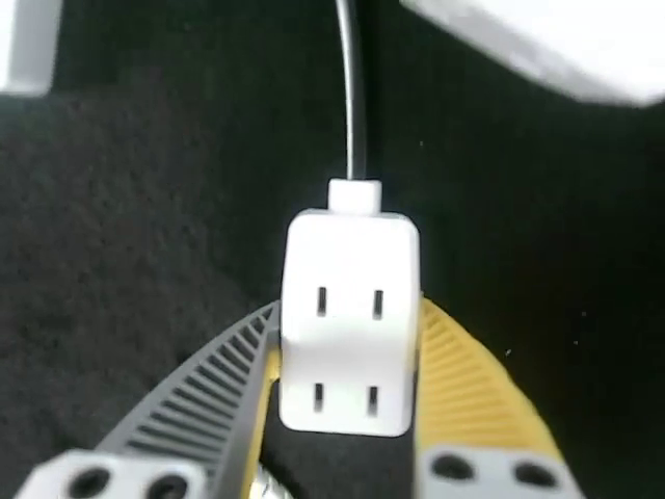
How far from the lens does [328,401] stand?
0.107m

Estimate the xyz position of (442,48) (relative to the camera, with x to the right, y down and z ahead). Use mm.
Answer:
(25, -41, 100)

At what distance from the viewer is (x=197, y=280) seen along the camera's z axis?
11.9cm

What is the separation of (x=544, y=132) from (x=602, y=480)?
0.103m

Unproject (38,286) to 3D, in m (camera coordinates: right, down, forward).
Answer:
(-0.071, 0.011, 0.120)

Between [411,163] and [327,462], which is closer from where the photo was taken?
[411,163]

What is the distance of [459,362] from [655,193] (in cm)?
6.1

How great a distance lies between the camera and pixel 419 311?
107 millimetres

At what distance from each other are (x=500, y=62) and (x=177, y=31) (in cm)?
6.9

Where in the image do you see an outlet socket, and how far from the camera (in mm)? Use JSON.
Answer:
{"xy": [350, 261], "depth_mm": 101}

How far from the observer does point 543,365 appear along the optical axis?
12.4 centimetres

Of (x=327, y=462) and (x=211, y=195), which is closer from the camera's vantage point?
(x=211, y=195)

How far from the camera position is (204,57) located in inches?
4.00

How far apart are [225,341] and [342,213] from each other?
38 millimetres

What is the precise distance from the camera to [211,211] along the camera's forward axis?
0.370 feet

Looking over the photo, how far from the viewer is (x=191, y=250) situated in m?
0.116

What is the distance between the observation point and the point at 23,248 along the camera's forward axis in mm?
117

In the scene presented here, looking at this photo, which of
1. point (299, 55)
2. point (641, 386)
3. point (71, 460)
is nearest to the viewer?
point (71, 460)
